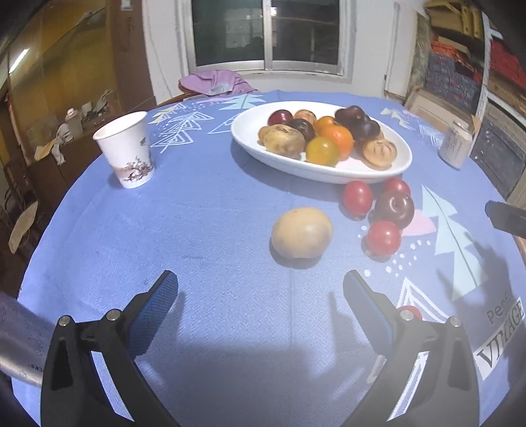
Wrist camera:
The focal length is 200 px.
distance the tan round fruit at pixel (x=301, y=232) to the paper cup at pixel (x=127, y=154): 8.2 inches.
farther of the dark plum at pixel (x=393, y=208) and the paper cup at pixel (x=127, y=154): The paper cup.
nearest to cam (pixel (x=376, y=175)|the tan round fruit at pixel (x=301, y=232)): The tan round fruit at pixel (x=301, y=232).
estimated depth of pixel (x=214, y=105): 16.9 inches.
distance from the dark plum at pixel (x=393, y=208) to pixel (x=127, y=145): 10.9 inches.
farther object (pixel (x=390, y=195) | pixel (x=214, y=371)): Pixel (x=390, y=195).
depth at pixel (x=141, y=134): 7.6 inches.
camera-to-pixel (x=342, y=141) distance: 8.4 inches.
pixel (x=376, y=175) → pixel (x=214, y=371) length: 8.0 inches.
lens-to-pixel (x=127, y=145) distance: 7.2 inches.
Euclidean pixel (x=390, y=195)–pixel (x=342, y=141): 3.8 inches.
